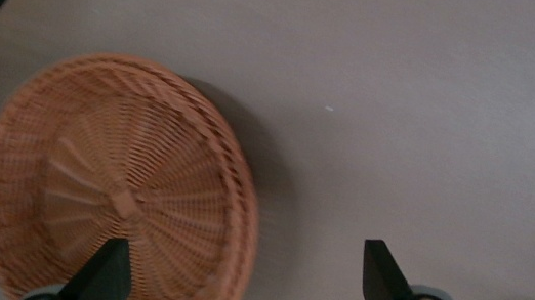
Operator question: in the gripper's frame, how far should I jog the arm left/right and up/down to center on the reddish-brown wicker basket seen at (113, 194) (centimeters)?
15.7 cm to the left and 6.6 cm down
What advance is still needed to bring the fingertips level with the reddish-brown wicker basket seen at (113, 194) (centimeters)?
23.5 cm
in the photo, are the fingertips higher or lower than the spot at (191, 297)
higher
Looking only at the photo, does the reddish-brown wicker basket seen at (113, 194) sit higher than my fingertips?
yes
